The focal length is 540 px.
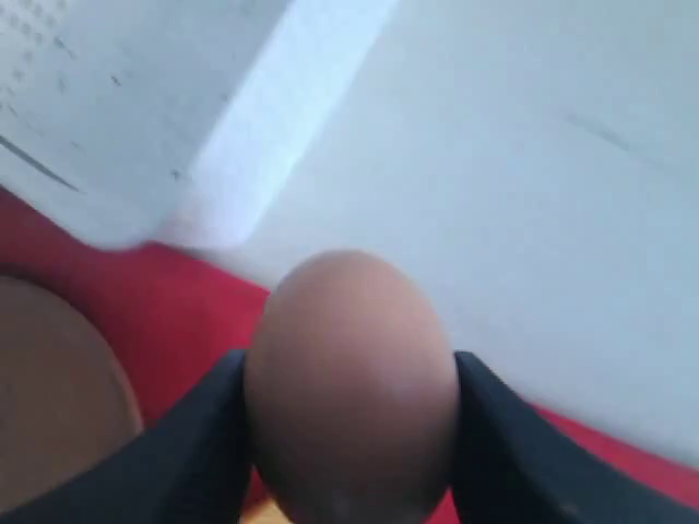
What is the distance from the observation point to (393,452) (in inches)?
3.45

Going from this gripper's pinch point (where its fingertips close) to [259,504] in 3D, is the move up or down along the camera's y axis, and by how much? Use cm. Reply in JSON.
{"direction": "down", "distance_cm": 6.9}

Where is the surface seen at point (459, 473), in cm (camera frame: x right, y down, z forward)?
(2.2, 4.5, 10.5)

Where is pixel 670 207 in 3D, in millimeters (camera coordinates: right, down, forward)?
(131, -13, 220)

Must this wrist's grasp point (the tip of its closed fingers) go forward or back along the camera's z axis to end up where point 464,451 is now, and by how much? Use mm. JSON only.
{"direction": "back", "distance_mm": 19}

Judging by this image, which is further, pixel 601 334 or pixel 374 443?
pixel 601 334

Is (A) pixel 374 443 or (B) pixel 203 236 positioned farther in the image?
(B) pixel 203 236

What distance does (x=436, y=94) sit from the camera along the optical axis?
0.238 m

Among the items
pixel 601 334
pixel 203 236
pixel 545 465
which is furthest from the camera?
pixel 601 334

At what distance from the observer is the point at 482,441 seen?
3.60 inches

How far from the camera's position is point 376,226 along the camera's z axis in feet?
0.763

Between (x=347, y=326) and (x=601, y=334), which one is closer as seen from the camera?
(x=347, y=326)

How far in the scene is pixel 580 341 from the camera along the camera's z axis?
21.6 cm

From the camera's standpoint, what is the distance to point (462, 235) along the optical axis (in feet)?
0.747

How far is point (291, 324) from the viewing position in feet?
0.321

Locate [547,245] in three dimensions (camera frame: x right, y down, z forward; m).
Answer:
(0.083, 0.002, 0.223)

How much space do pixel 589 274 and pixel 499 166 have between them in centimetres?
5.7

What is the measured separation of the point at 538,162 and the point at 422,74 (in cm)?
6.4

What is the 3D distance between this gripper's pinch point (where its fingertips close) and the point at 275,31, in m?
0.095

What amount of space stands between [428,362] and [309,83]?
4.81 inches

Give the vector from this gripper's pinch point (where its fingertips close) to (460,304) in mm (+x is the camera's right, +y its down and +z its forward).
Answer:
(45, -7, 104)

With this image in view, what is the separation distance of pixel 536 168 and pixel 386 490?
0.571ft

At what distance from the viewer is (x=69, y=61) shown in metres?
0.253

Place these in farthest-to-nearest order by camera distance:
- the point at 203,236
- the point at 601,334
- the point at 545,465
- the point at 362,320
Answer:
the point at 601,334 → the point at 203,236 → the point at 362,320 → the point at 545,465

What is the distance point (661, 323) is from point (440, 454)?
0.529 ft

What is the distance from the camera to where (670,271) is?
0.710ft

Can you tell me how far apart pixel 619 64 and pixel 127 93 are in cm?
21.7
